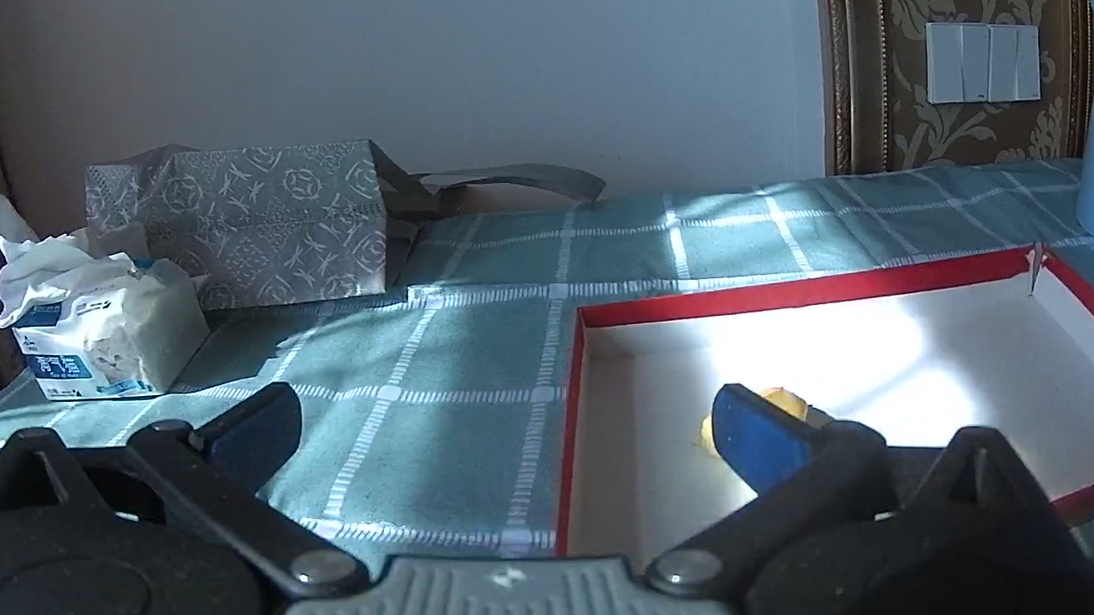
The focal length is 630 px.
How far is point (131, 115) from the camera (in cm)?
78.2
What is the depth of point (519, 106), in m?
0.706
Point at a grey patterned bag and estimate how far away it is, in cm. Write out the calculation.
Position in the image: (315, 221)
Edges: (343, 142), (347, 296)
Apparent span = sqrt((347 - 343)^2 + (296 - 142)^2) = 154 px
True span ≈ 11.3 cm
Distance = focal length * true span / apparent span = 630 * 11.3 / 154 = 46.2 cm
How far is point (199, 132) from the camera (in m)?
0.777
